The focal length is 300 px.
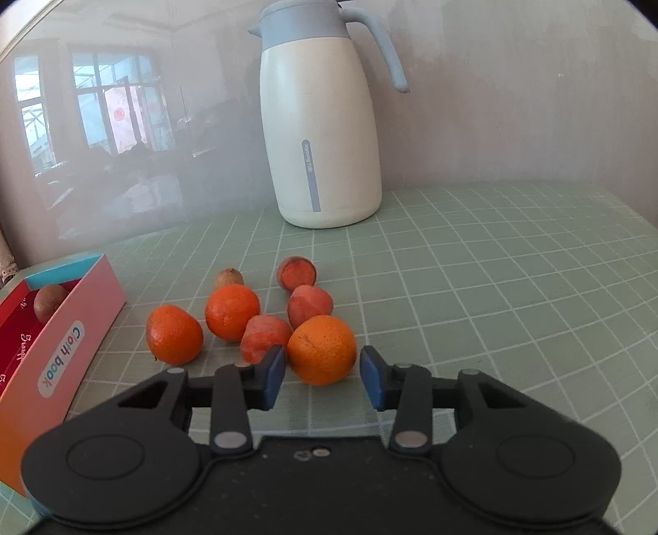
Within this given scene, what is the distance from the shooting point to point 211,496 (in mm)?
40

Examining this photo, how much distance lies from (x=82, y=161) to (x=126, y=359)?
443 millimetres

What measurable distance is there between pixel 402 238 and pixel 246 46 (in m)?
0.342

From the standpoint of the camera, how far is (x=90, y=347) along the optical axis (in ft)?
0.684

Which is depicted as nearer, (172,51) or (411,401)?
(411,401)

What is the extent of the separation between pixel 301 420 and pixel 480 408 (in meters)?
0.110

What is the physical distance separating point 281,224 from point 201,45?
0.302 meters

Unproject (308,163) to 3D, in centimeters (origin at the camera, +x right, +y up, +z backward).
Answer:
(-1.3, 11.8, -29.6)

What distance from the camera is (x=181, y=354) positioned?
18.2 centimetres

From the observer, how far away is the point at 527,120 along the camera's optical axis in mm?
361

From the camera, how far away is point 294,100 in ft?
0.889

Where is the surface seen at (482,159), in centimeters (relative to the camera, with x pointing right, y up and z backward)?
(25.1, 18.9, -40.5)

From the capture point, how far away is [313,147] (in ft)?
0.945

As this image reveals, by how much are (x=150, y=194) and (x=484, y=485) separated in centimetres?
54.8

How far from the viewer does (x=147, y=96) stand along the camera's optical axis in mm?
359

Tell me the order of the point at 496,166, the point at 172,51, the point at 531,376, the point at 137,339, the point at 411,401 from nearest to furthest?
the point at 411,401
the point at 531,376
the point at 137,339
the point at 172,51
the point at 496,166

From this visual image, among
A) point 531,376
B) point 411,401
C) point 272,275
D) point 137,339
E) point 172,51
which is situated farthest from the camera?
point 172,51

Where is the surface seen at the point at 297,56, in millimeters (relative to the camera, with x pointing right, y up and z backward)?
(-24, 223, -247)

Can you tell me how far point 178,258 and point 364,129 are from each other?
0.261 metres

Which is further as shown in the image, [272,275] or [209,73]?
[209,73]

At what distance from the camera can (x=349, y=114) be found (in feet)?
0.918

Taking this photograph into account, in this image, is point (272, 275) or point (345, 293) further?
point (272, 275)

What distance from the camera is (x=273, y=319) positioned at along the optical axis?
0.182 metres
